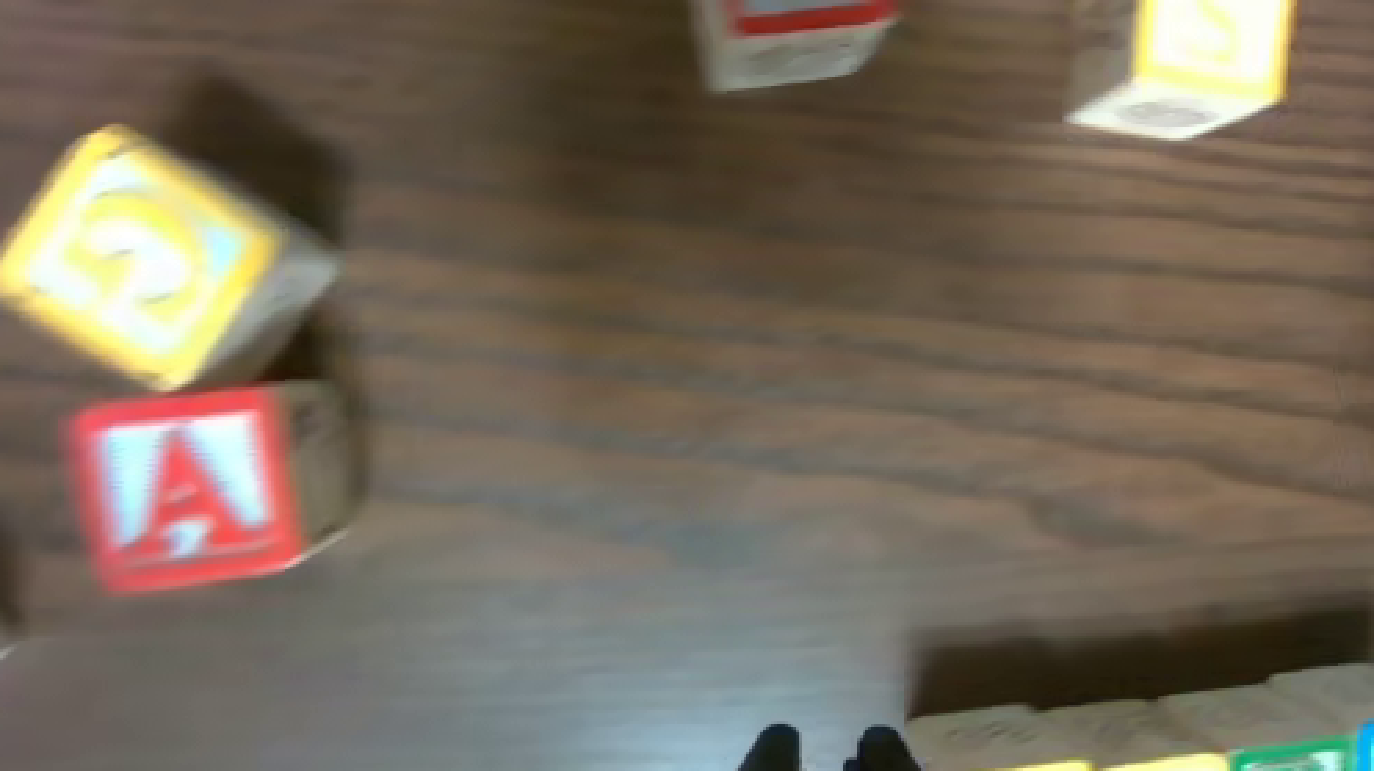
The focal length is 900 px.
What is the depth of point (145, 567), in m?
0.14
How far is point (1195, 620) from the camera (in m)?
0.21
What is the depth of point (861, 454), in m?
0.19
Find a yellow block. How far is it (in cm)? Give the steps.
Location: (1181, 20)
Opposite edges: (1074, 51), (1286, 51)
Size in the image = 1286 - 1074 = 212 px
Real size ~ 4.0 cm
Distance from the camera = focal length * real size / size in the image = 900 * 4.0 / 212 = 17.0 cm
